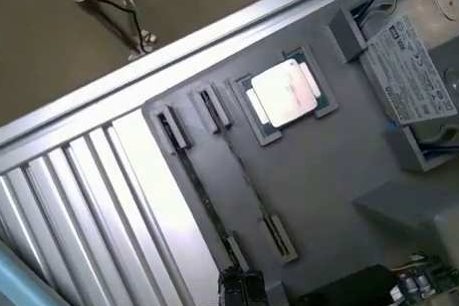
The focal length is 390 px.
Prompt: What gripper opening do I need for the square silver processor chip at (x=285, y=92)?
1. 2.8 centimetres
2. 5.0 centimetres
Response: 2

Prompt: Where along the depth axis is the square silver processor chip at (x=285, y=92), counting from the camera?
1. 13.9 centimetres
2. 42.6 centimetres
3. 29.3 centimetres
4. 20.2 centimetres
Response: 3

